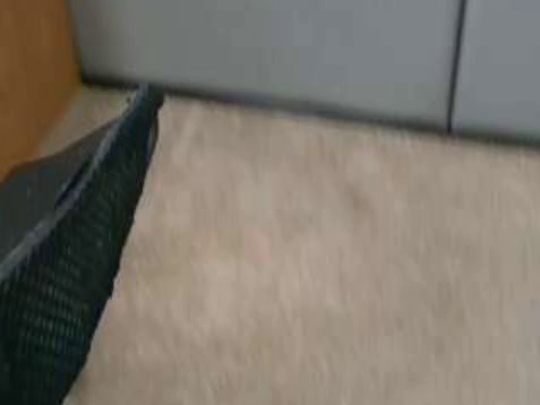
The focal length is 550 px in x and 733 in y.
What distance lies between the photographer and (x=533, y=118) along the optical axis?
0.71 m

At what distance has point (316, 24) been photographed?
0.73 meters

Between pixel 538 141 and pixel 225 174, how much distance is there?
1.409ft

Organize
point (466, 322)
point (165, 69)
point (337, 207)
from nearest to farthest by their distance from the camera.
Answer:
point (466, 322), point (337, 207), point (165, 69)

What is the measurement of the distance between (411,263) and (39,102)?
0.52 meters

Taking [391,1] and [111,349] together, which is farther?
[391,1]

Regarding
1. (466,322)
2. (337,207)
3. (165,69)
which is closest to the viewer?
(466,322)

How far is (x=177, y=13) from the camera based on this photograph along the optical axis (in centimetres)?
78.7

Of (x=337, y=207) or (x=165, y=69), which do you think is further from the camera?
(x=165, y=69)

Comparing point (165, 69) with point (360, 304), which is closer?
point (360, 304)

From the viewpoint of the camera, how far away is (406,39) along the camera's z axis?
70.9 centimetres

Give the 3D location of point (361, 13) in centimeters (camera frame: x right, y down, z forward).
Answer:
(12.1, -18.7, 70.9)

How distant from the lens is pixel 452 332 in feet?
1.83

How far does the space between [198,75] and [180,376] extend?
38.1 centimetres

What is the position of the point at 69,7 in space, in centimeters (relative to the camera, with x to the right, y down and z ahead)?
(-28.5, -21.3, 82.9)

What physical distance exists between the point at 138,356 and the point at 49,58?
393 millimetres

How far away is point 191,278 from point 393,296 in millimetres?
219

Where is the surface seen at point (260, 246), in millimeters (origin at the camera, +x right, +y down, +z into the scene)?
(-8, 37, 651)

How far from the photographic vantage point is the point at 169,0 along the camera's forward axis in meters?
0.78

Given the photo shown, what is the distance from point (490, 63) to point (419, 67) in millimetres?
95

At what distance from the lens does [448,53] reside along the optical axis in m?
0.70

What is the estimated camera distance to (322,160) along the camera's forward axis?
2.443 feet

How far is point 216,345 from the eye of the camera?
1.873ft
